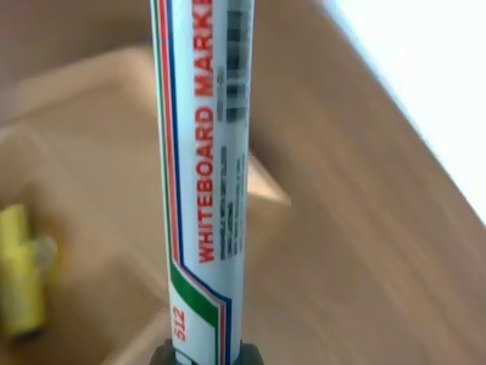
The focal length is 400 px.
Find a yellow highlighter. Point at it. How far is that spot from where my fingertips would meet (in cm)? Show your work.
Where the fingertips would meet: at (208, 363), depth ≈ 9.5 cm
Yellow highlighter: at (22, 303), depth ≈ 35.3 cm
Forward = object depth - fingertip depth = 35.3 - 9.5 = 25.8 cm
Right of the fingertips ≈ -16.8 cm
Down from the fingertips ≈ 4.1 cm
Straight-line distance = √(forward² + right² + down²) = √(25.8² + (-16.8)² + 4.1²) = 31.1 cm
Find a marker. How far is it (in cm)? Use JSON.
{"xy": [201, 26], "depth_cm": 5.6}
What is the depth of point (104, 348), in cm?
38.2
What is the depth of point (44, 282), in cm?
38.1
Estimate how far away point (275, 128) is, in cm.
43.5
